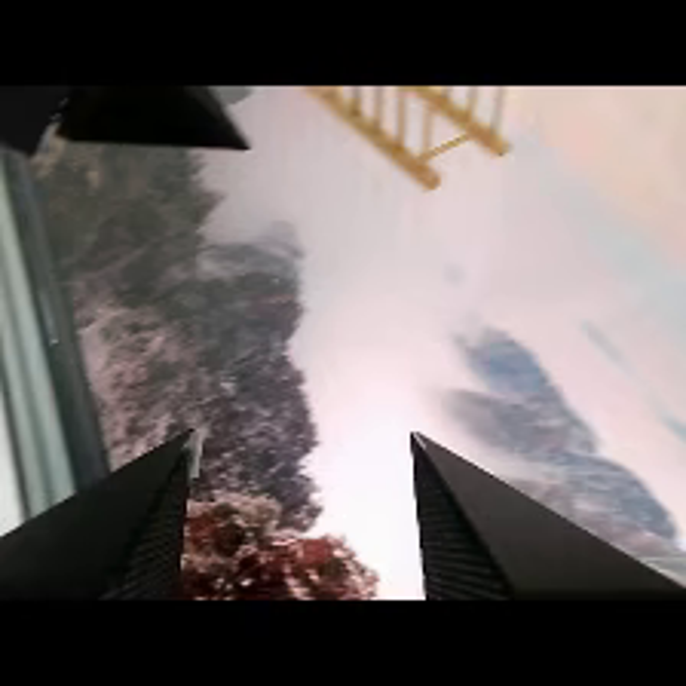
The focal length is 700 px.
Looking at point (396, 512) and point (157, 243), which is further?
point (157, 243)

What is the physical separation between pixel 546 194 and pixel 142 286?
43.1cm

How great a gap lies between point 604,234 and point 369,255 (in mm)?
239

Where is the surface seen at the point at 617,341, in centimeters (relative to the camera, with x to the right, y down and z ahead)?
(28.3, -3.3, 62.4)

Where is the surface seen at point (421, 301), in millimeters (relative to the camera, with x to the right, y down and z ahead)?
(116, -73, 659)

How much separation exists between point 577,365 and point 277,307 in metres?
0.271

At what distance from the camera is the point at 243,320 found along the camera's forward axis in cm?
65.0

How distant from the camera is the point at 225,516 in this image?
538 mm

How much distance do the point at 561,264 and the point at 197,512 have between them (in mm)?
420

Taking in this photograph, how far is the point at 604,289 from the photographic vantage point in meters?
0.662

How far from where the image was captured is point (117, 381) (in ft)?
2.021

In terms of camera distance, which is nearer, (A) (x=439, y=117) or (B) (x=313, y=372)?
(B) (x=313, y=372)

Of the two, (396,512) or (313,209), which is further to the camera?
(313,209)

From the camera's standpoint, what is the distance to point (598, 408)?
58.3 centimetres

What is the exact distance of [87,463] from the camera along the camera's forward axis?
1.871ft

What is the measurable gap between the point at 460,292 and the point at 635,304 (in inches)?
6.22

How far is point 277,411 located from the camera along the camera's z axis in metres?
0.588

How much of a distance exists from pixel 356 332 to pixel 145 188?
11.73 inches

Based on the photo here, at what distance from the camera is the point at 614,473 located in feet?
1.796

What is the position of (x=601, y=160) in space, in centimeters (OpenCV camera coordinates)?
(33.4, -24.0, 77.6)

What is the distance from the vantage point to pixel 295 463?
1.844ft
